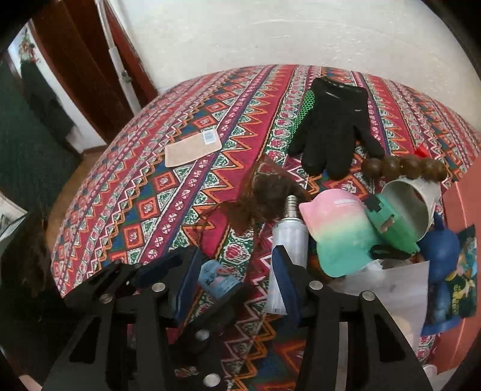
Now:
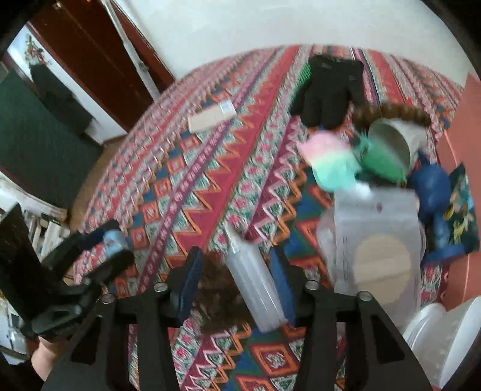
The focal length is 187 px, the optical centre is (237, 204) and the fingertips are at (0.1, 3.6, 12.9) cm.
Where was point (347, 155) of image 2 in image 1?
[360, 222]
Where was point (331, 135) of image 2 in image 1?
[338, 189]
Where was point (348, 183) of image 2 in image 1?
[359, 261]
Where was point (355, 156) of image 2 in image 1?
[370, 223]
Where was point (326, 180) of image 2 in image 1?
[332, 258]
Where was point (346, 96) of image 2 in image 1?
[355, 136]
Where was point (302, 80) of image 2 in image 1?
[304, 110]
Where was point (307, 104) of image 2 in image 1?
[310, 144]
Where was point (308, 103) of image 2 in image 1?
[311, 142]
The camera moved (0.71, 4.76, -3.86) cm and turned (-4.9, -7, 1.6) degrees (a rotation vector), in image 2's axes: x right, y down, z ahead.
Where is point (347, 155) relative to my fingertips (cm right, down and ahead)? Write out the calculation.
Same point in image 1: (360, 222)
Lens distortion: noticeable, but triangulation still works here
With the camera's turn undone = (360, 222) rotated by (4.9, 7, -1.6) degrees = (395, 203)
Shift in x = 395 − 347 = 48 px
Pixels from centre = 395 − 237 = 158 px
Depth = (focal length × move right − pixels from centre × move ahead) ÷ shift = (187 × 0.71 − 158 × (-3.86)) ÷ 48 = (132.77 − (-609.88)) ÷ 48 = 742.65 ÷ 48 = 15.5 cm
Right of the camera ≈ 10.7 cm
Down from the camera ≈ -4.8 cm
From the fingertips = (right, down, depth) − fingertips = (10.7, -4.8, 15.5) − (0.1, 3.6, 12.9) = (10.6, -8.4, 2.6) cm
If I closed now, would that point be between the fingertips? no
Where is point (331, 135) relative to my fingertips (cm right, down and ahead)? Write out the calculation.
Same point in image 1: (338, 189)
Lens distortion: too large to triangulate
Depth by eye ≈ 17.1 cm
Right of the camera ≈ 10.1 cm
Down from the camera ≈ -7.4 cm
From the fingertips = (right, down, depth) − fingertips = (10.1, -7.4, 17.1) − (0.1, 3.6, 12.9) = (10.0, -11.0, 4.2) cm
If I closed now, would that point be between the fingertips? no
